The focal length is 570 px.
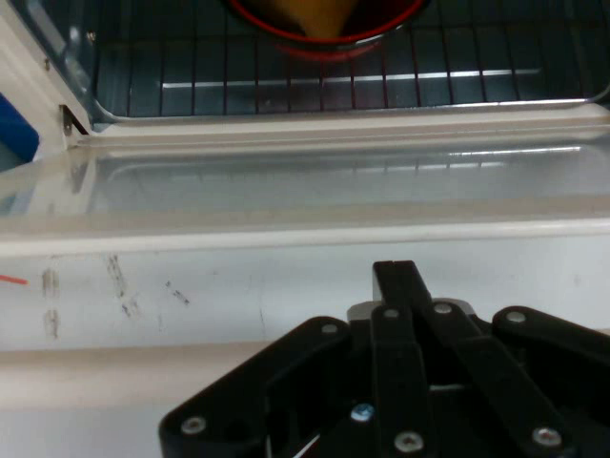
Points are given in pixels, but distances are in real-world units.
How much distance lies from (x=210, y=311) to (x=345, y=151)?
154mm

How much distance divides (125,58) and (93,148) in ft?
0.287

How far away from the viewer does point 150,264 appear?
1.438ft

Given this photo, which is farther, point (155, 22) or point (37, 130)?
point (155, 22)

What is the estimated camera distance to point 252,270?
0.434 meters

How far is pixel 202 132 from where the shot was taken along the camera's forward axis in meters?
0.418

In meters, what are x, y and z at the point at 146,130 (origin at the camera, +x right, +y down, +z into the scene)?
(-0.115, -0.071, 0.417)

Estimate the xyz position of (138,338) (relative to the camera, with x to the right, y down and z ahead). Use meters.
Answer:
(-0.120, 0.079, 0.418)

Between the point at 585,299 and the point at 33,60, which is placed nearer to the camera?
the point at 33,60

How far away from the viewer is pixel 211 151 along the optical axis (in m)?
0.423

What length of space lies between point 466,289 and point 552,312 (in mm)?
61

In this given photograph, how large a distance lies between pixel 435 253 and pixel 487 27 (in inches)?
7.69

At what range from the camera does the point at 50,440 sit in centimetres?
39.3

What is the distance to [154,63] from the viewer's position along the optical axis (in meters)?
0.472

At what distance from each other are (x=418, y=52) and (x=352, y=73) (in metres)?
0.057

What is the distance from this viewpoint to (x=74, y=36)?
397 millimetres

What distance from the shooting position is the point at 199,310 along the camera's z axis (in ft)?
1.390

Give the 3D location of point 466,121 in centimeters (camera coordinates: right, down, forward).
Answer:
(11.5, -7.6, 41.5)

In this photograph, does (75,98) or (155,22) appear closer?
(75,98)

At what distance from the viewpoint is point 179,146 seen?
1.388 ft
